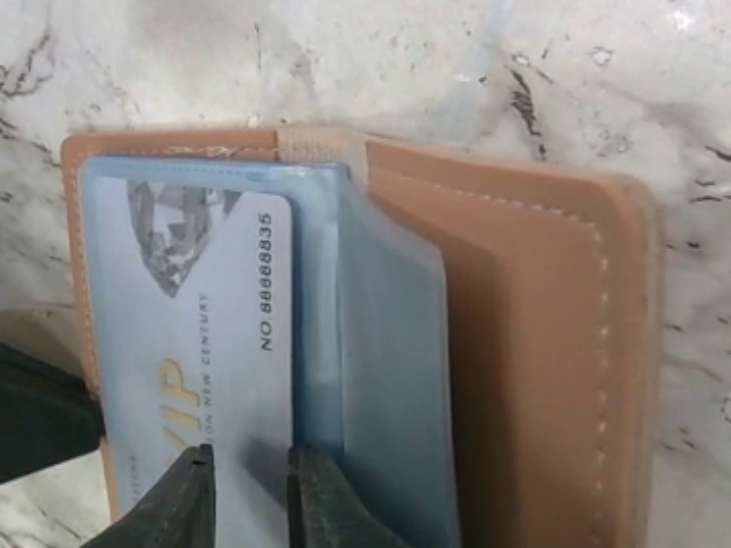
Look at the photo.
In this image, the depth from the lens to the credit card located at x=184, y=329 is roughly 6 in.
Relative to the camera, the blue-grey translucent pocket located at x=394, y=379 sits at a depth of 5 in.
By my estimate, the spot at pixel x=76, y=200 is 7 in from the camera.
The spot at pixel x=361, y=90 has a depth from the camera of 6 in.
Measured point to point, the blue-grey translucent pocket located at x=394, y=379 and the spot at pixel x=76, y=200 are 3 in apart.
